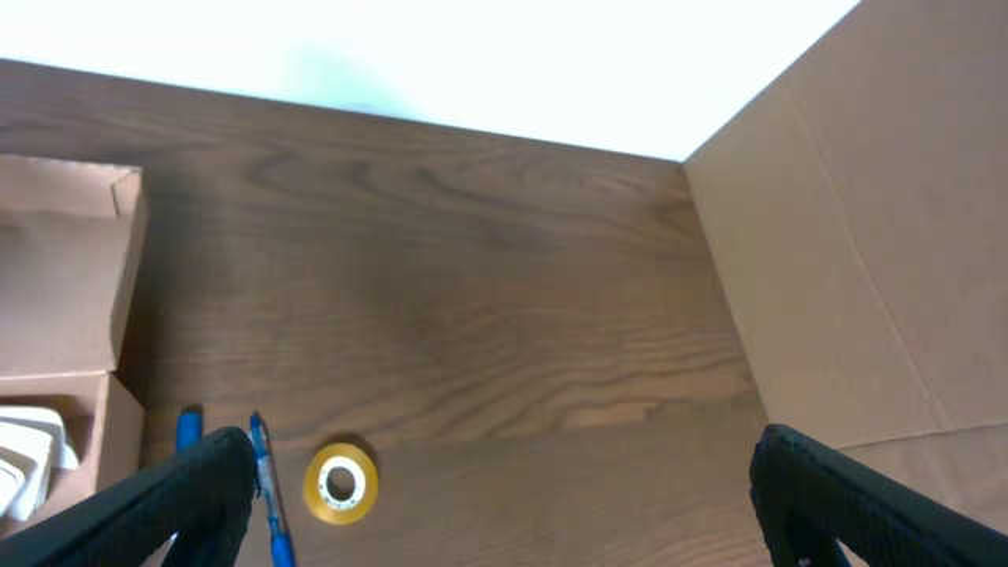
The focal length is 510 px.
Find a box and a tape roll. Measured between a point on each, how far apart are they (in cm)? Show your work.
Box: pixel (848, 180), depth ≈ 52.2 cm
Tape roll: pixel (337, 509), depth ≈ 37.5 cm
Difference across the image ≈ 55.1 cm
Depth difference = 52.2 - 37.5 = 14.7 cm
Distance = √(difference across the image² + depth difference²) = √(55.1² + 14.7²) = 57.0 cm
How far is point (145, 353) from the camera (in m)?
0.382
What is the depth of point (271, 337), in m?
0.422
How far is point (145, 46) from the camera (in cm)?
44.6
